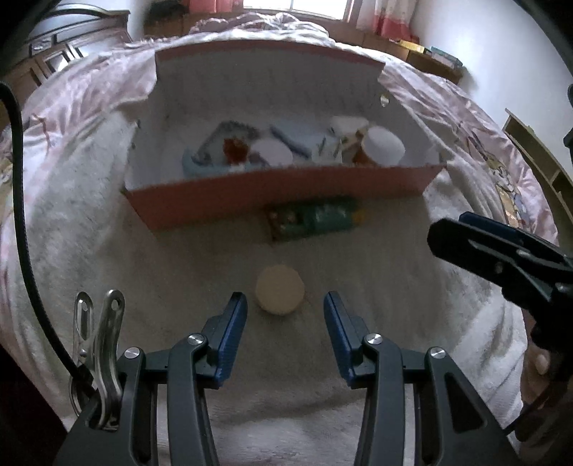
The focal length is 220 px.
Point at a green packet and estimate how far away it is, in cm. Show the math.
Pixel: (315, 217)
Edge pixels: (312, 200), (317, 235)
Apparent size = sqrt((317 - 312)^2 + (235 - 200)^2) = 35 px
Physical size ≈ 2.7 cm
Depth = focal length * physical size / apparent size = 220 * 2.7 / 35 = 17.0 cm
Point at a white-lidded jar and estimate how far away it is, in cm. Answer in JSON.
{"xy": [381, 146], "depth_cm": 17.2}
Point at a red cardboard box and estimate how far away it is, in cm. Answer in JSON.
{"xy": [279, 200], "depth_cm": 15.5}
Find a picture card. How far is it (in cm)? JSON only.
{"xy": [232, 148], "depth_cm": 16.6}
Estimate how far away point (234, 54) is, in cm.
16.4
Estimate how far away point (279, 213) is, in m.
0.157
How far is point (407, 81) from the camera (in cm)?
40.5
